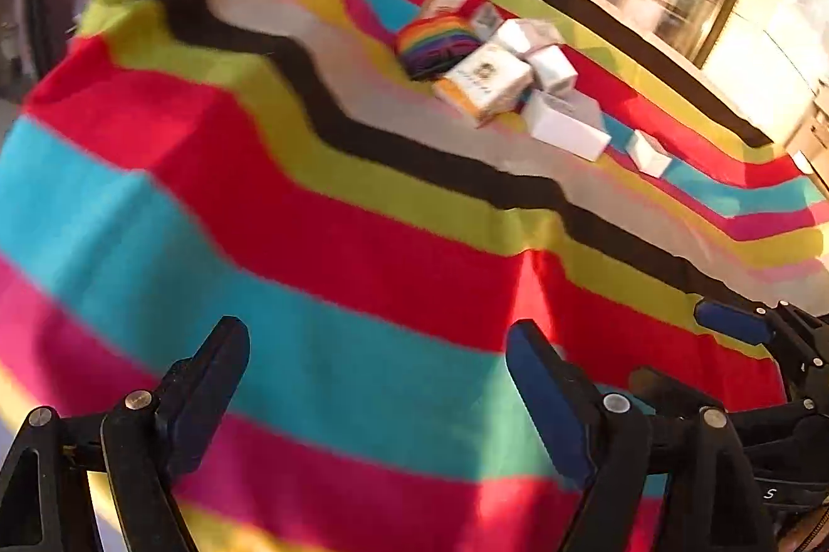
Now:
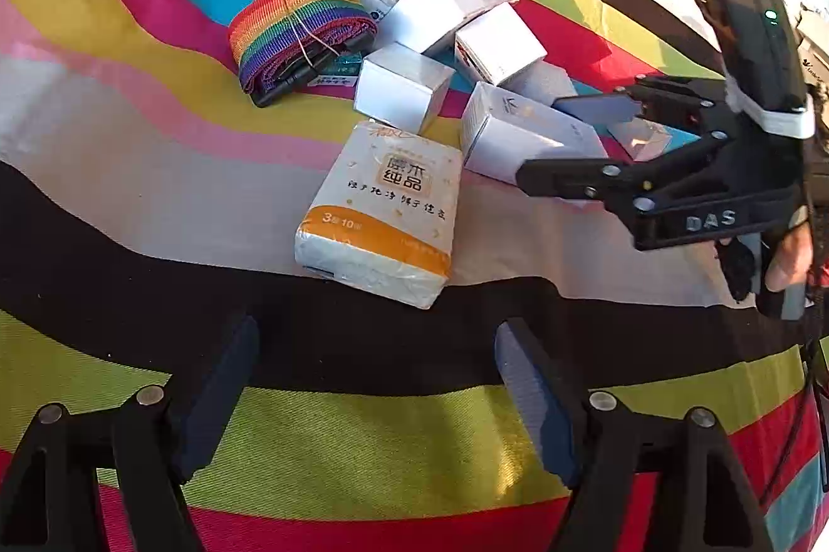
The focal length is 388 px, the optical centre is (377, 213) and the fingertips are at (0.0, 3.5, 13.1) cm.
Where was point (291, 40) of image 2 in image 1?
[436, 46]
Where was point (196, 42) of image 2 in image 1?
[375, 34]
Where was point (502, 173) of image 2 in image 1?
[547, 140]
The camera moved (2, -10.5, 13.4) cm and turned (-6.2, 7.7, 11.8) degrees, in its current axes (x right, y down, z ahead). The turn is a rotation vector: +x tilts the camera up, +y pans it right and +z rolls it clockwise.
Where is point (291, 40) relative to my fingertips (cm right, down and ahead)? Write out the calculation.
In image 1: (436, 46)
Lens distortion: too large to triangulate
Depth ≈ 17.6 cm
Right of the camera ≈ -4.3 cm
Down from the camera ≈ -8.7 cm
From the fingertips = (right, down, depth) - fingertips = (-4.3, -8.7, 17.6) - (0.0, 3.5, 13.1) = (-4.3, -12.2, 4.5) cm
Between the fingers? no
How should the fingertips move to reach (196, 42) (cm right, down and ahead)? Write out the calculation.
In image 1: (375, 34)
Lens distortion: too large to triangulate
Depth ≈ 19.5 cm
Right of the camera ≈ -10.7 cm
Down from the camera ≈ -10.1 cm
From the fingertips = (right, down, depth) - fingertips = (-10.7, -10.1, 19.5) - (0.0, 3.5, 13.1) = (-10.7, -13.6, 6.4) cm
Between the fingers? no
